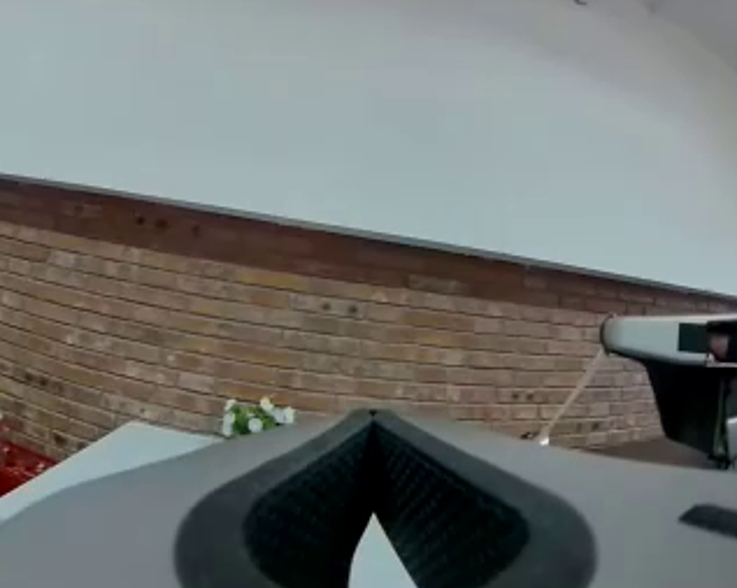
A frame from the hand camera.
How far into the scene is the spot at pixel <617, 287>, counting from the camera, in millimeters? 1275
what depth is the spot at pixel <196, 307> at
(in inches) 40
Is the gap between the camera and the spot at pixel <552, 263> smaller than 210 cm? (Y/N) Y
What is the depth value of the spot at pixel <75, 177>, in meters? 0.82
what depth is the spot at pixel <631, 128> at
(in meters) 1.18
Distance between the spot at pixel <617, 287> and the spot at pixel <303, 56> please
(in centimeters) 147
